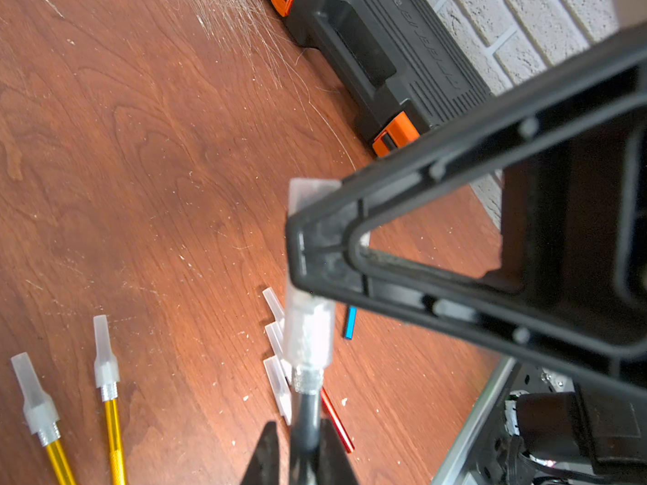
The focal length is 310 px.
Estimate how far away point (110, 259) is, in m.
0.217
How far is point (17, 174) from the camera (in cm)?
20.9
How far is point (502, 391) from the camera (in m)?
0.351
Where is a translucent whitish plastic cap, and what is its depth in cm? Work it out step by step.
Location: (39, 410)
Edges: (17, 355), (51, 441)
Apparent size = sqrt((51 - 17)**2 + (441 - 355)**2) = 92 px
Actual size ~ 4.8 cm
Distance from the camera = focal length * actual size / apparent size = 310 * 4.8 / 92 = 16.2 cm
